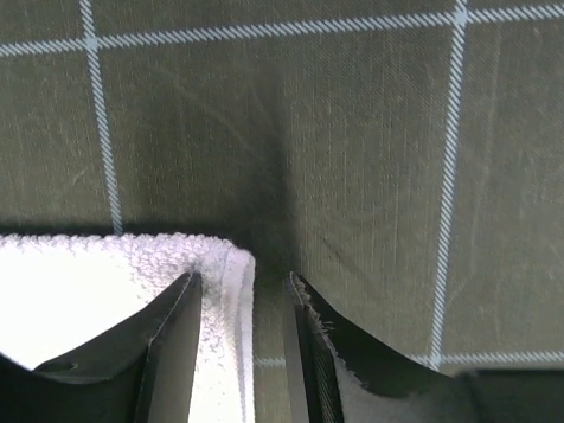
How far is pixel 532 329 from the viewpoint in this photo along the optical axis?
6.25 inches

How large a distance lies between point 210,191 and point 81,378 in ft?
0.290

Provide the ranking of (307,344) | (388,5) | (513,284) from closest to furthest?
1. (307,344)
2. (388,5)
3. (513,284)

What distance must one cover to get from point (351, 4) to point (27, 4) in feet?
0.302

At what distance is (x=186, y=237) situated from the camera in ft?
0.484

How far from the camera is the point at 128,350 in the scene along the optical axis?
0.081 metres

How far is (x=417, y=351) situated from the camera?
16.1 centimetres

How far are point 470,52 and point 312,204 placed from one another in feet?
0.202

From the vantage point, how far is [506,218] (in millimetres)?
148

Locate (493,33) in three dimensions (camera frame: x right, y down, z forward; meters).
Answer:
(0.058, -0.049, 0.134)

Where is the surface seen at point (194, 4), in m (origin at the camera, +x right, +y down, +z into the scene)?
(-0.025, -0.058, 0.131)

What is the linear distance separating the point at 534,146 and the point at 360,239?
57mm

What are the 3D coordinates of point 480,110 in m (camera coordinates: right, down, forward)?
(0.057, -0.029, 0.140)

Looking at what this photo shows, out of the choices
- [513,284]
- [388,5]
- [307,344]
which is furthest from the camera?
[513,284]

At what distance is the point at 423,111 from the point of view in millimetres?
139

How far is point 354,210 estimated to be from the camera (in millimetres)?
147

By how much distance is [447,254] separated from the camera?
0.496ft

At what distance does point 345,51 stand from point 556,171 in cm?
7.3

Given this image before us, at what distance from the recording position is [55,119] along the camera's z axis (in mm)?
138

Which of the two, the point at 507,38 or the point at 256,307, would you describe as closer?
the point at 507,38

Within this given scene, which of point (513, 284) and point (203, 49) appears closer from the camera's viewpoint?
point (203, 49)

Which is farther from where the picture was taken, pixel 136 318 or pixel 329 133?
pixel 329 133

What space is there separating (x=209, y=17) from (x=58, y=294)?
101 mm
